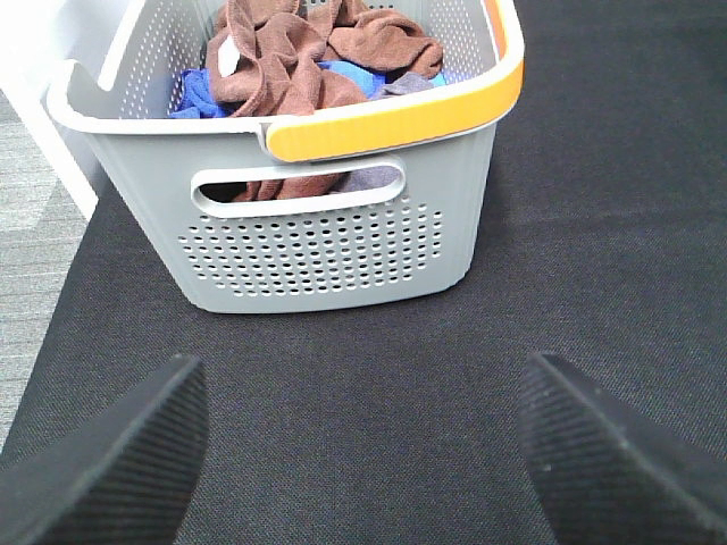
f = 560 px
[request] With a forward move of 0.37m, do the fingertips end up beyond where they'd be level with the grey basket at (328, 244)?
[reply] yes
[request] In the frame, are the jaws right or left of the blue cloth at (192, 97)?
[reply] right
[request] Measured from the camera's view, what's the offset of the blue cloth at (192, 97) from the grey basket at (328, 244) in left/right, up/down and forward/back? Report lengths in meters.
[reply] 0.126 left, 0.129 up, 0.133 forward
